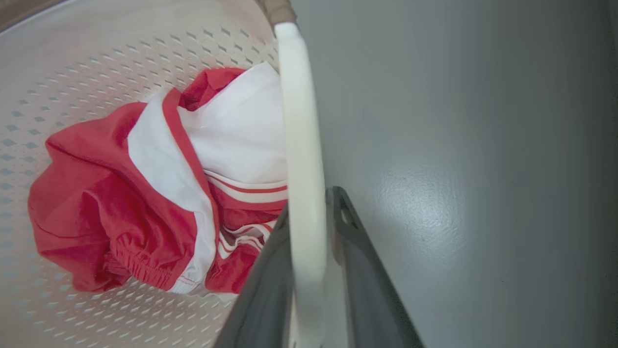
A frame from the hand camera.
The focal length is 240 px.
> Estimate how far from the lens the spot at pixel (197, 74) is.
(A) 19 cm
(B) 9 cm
A
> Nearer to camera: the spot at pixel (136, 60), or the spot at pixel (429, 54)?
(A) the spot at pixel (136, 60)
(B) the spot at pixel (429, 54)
A
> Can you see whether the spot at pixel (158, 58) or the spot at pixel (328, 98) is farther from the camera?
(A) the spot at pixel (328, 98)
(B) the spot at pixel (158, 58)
A
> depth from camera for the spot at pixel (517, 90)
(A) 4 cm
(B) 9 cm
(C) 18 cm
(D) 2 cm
C
